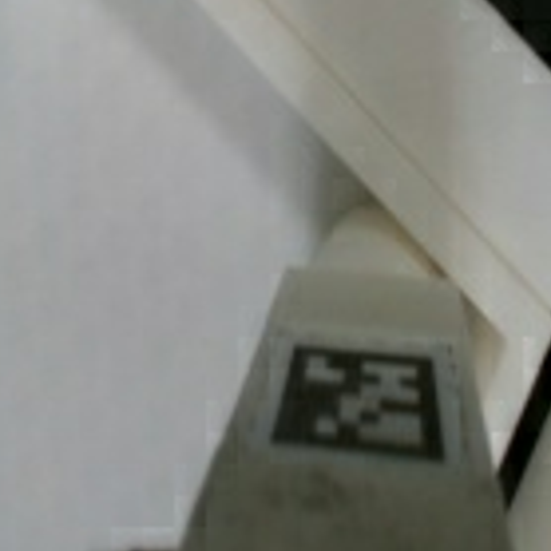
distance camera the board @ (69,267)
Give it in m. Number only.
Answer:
0.161
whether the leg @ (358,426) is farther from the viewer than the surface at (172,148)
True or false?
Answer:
False.
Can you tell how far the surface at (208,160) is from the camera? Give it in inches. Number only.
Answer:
5.9
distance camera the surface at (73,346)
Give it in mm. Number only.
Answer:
163
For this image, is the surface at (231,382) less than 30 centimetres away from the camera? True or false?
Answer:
True.
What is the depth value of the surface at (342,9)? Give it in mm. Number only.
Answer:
115
